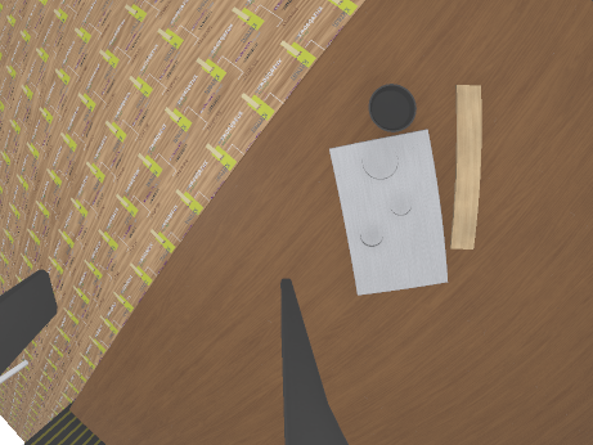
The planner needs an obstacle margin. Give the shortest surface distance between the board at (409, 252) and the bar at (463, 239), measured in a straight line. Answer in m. 0.007
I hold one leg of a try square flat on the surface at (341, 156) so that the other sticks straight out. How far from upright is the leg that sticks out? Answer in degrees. 0
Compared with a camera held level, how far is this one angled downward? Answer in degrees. 69
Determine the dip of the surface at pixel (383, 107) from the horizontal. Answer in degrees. 0
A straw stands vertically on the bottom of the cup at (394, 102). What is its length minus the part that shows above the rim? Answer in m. 0.047
